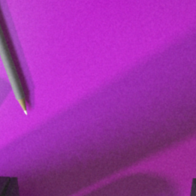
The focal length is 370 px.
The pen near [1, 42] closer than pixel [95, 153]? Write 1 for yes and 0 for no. 1
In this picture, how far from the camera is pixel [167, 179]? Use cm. 36.2 cm.
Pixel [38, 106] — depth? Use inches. 13.1 in.
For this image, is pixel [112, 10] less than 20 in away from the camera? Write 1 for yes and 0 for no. 1
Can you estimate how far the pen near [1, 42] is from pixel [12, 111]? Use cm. 6.7 cm.
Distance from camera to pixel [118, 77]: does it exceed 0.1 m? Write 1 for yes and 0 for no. 1
